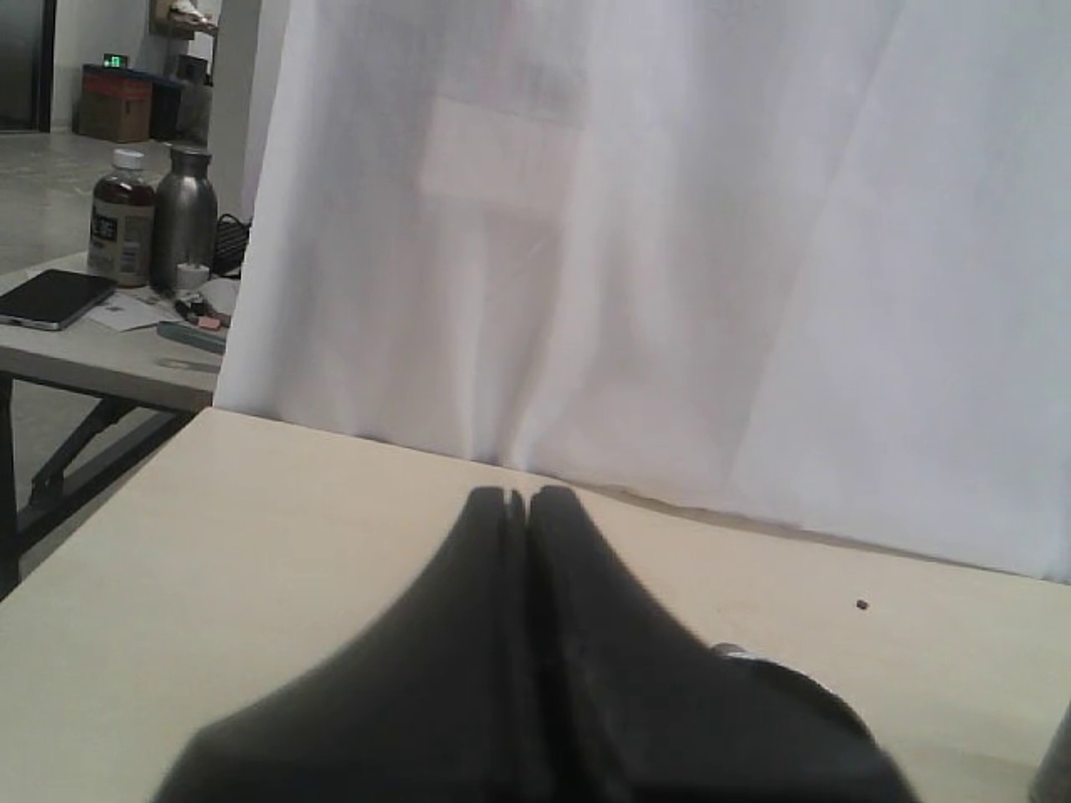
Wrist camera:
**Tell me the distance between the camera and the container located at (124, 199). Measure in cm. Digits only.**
101.7

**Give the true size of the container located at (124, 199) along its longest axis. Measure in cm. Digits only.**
16.5

